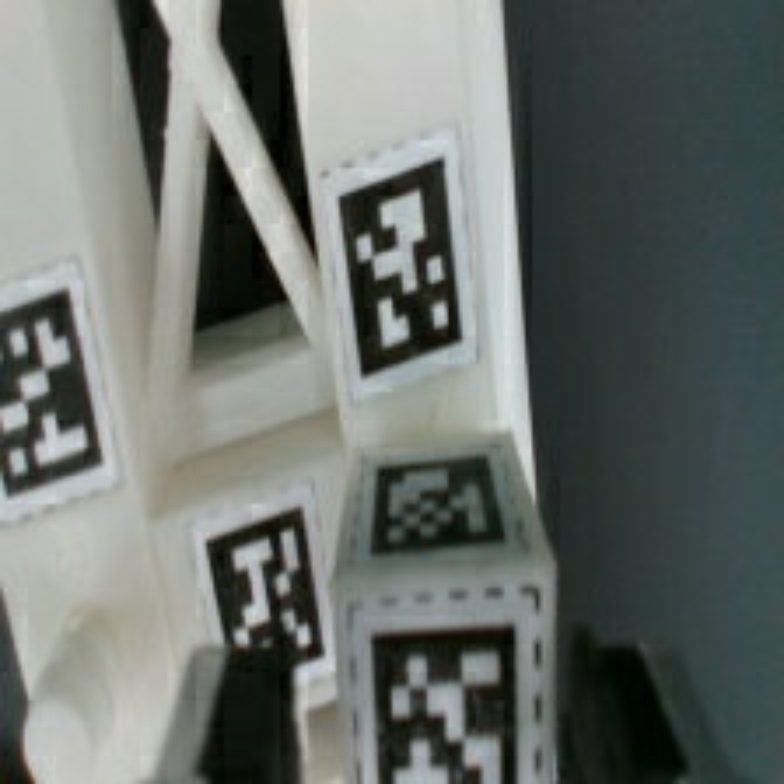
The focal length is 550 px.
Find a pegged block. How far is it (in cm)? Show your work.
Location: (446, 579)
Edge pixels: (337, 609), (554, 609)
Apparent span = 554 - 337 = 217 px
Actual span ~ 3.0 cm
Distance from the camera = focal length * actual span / apparent span = 550 * 3.0 / 217 = 7.6 cm
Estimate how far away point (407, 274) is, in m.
0.105
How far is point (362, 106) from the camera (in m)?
0.100
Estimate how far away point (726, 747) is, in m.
0.246
